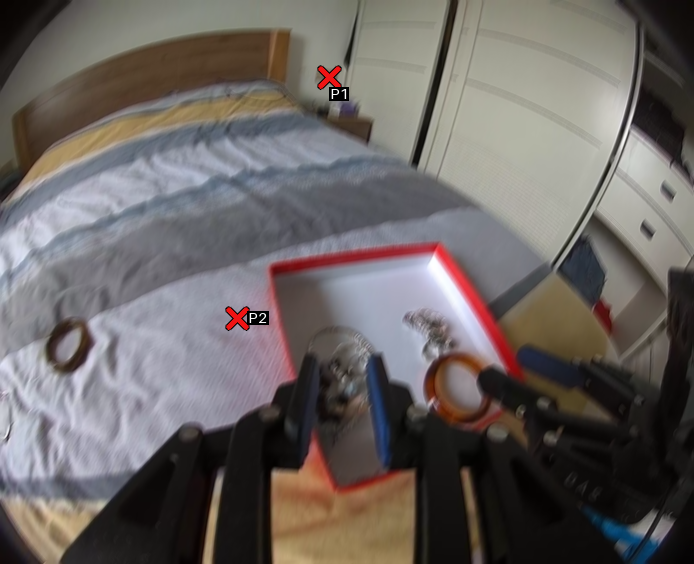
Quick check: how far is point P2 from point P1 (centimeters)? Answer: 192.6 cm
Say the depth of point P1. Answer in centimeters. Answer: 142.1 cm
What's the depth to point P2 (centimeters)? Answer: 24.5 cm
